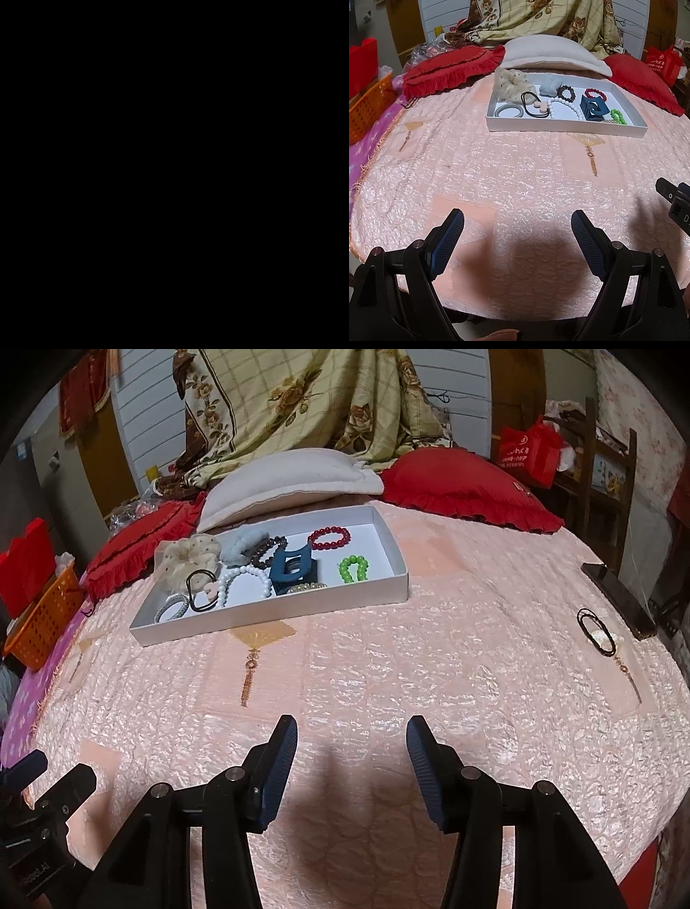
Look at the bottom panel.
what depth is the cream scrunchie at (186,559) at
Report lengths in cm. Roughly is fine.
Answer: Approx. 33 cm.
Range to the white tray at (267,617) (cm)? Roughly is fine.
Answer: Approx. 26 cm.
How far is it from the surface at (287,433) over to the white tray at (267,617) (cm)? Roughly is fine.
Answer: Approx. 87 cm.
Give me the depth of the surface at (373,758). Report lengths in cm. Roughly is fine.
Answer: Approx. 17 cm.
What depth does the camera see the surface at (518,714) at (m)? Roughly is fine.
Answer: Approx. 0.17 m.
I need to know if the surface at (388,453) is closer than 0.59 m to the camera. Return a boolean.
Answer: False
